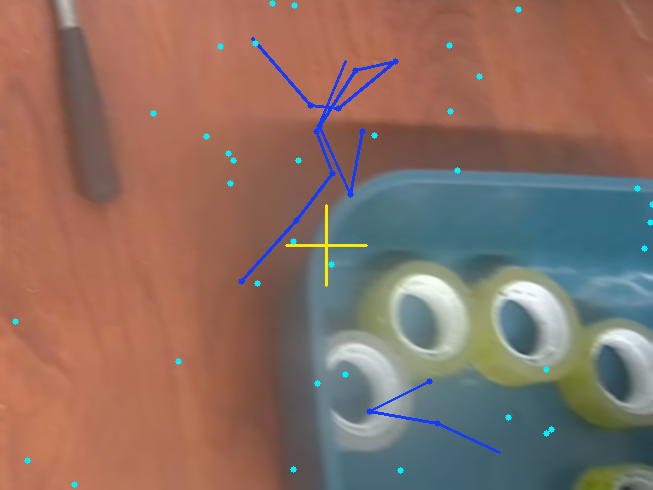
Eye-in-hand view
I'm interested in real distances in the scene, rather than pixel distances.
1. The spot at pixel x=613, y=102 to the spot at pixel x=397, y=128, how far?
0.131 m
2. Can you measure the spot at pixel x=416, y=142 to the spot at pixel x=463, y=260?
0.063 m
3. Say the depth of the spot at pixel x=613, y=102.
0.444 m
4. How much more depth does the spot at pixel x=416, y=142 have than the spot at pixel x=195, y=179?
0.059 m
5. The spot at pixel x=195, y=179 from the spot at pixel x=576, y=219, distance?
0.164 m
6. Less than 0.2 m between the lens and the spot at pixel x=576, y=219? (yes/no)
no
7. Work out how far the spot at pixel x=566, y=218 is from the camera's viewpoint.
0.343 m
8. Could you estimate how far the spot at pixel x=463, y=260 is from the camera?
0.360 m
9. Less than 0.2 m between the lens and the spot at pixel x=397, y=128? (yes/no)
no
